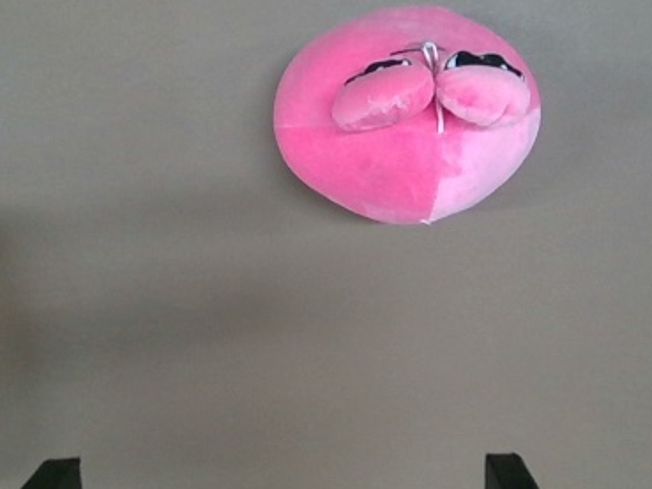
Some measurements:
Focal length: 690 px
Work out whether point column 175, row 383 or point column 497, row 179 is the more distant one.
point column 175, row 383
How far does the camera sit from point column 163, row 276? (Unit: centimetres) Roughly is fine.
60
What's the depth of point column 387, row 387 in this frame? (Unit: centimetres) Roughly is fine.
61
Kindly provide the distance between point column 175, row 383 and point column 98, row 288. (Unit: centimetres) Roughly is fine.
11
depth from camera for point column 98, row 288
(Unit: centimetres) Roughly is fine.
60
How much distance separates the camera from point column 612, row 270? (Unit: centimetres) Roughly is fine.
58
